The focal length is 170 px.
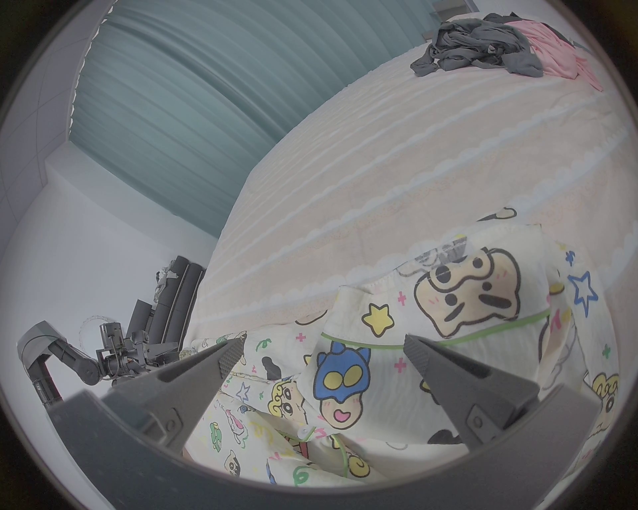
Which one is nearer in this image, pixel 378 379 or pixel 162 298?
pixel 378 379

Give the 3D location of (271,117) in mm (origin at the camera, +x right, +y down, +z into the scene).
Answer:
(-359, -1068, 1091)

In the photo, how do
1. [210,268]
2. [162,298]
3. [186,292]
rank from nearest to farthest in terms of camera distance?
1. [210,268]
2. [162,298]
3. [186,292]

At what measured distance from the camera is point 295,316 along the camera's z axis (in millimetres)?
180

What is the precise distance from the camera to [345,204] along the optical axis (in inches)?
8.32

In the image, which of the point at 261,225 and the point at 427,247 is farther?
the point at 261,225

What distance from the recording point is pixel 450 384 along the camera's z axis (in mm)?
47

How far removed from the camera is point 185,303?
1496mm

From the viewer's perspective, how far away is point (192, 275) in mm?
1704

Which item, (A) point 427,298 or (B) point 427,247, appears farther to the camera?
(B) point 427,247

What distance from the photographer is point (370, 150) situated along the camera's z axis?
0.762 feet

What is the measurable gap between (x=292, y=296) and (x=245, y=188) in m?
0.935

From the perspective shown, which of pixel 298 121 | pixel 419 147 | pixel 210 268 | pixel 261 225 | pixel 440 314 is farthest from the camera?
pixel 298 121

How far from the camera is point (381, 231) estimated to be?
0.511 ft

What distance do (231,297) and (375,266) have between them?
300 mm

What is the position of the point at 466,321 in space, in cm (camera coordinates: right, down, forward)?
(7.7, 3.4, 6.9)

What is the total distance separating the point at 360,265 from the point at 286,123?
4.780 feet

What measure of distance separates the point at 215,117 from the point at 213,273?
4.519 feet

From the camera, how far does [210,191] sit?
1.620m

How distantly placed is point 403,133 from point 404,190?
0.390ft

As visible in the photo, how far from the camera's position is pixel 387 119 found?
0.246 meters

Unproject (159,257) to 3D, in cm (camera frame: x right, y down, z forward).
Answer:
(-188.5, 2.1, 159.9)

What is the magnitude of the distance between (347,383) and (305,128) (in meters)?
0.878
